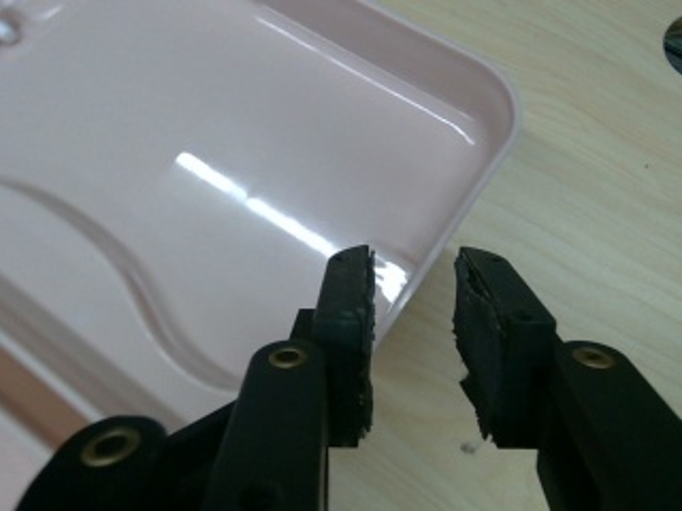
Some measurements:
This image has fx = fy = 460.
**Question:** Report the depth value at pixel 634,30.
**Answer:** About 260 mm

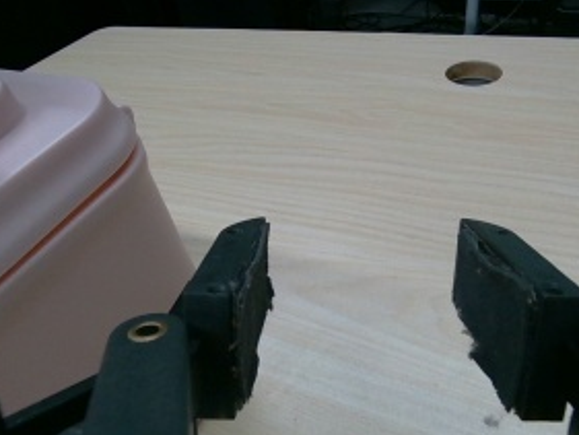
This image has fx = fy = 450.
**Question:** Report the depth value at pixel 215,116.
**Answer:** About 419 mm

